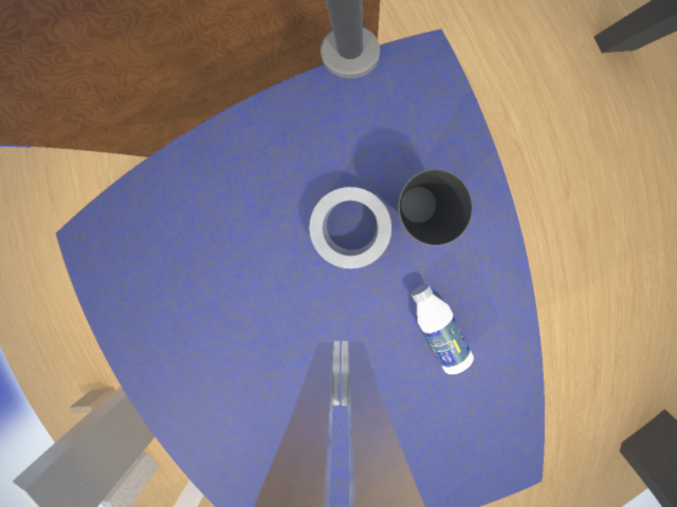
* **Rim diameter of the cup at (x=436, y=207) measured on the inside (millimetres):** 84
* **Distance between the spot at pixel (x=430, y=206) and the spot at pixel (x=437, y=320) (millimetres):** 168
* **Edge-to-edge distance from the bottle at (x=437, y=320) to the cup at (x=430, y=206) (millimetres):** 84
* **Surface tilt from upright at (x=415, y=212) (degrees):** 90
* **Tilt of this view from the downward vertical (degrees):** 12
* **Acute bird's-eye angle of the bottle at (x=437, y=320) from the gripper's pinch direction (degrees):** 58
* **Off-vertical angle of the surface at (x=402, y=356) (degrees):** 90
